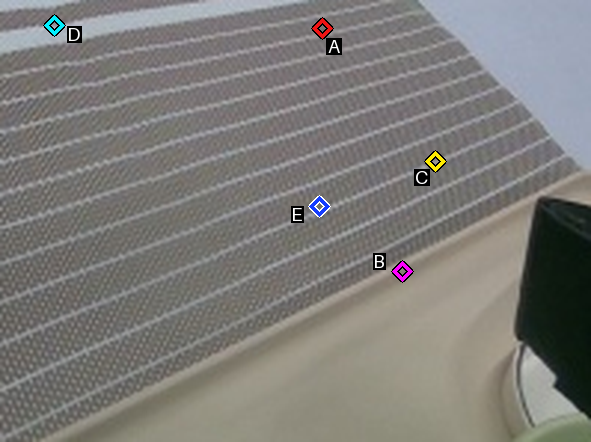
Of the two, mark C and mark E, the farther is mark C.
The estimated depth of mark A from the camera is 34 cm.
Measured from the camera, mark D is 26 cm away.
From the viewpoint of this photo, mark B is 27 cm away.
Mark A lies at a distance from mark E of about 12 cm.
